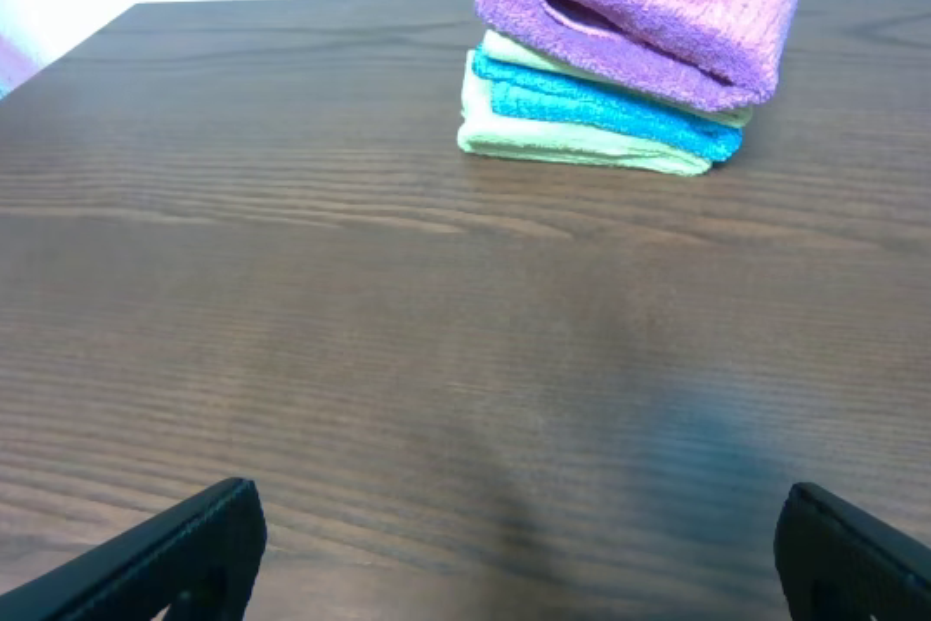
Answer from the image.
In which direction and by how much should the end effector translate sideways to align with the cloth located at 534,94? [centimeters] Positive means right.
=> 1.2
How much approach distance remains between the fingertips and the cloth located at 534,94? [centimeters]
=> 27.0
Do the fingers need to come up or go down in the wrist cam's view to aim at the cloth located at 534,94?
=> up
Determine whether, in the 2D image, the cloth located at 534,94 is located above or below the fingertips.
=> above
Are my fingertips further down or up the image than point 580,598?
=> up
